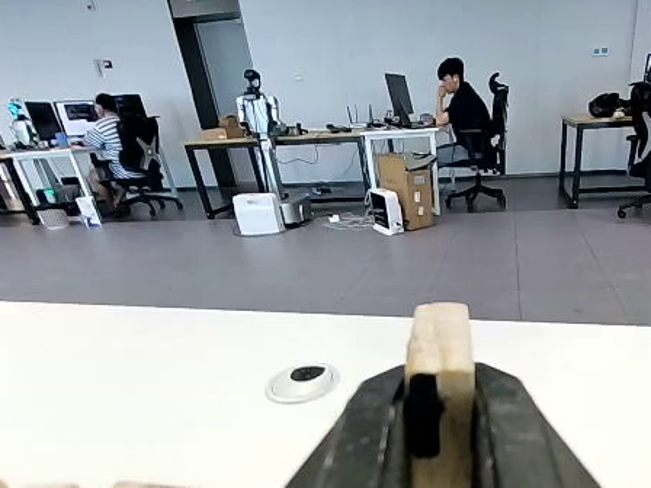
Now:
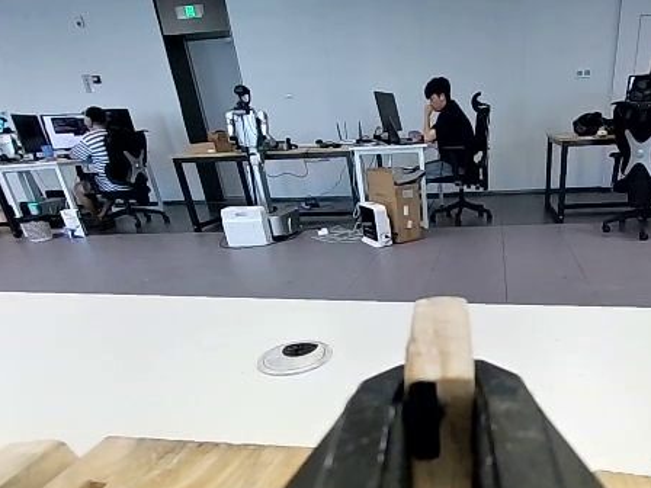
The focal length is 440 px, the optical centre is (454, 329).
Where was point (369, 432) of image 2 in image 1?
on the gripper
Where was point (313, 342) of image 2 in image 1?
[320, 365]
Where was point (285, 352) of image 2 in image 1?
[293, 376]
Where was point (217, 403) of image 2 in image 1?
[225, 434]
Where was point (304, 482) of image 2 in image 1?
on the gripper
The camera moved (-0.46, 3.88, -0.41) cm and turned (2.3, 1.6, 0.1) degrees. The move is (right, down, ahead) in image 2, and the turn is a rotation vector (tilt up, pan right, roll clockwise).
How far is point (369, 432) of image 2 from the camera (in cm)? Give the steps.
Same point in image 1: it moves with the camera, so can't triangulate
Estimated depth ≈ 7.1 cm
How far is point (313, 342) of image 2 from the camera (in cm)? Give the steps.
Same point in image 1: (320, 365)
Lens distortion: small
Without the rotation = (320, 365) rotated by (-2.3, -1.6, -0.1) degrees = (306, 384)
Disparity in y = 384 - 342 = 42 px
Pixels from centre = 384 - 329 = 55 px
Depth = (focal length * move down - pixels from centre * move ahead) / disparity = (440 * 3.88 - 55 * (-0.41)) / 42 = (1707.2 - (-22.55)) / 42 = 1729.75 / 42 = 41.2 cm
